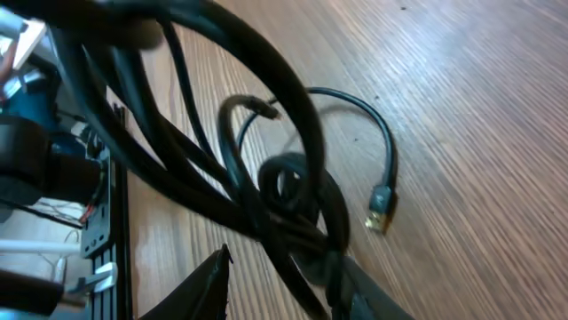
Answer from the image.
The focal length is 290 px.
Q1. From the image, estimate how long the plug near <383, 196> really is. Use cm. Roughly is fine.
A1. 3

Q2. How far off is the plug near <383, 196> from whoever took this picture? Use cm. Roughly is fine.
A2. 21

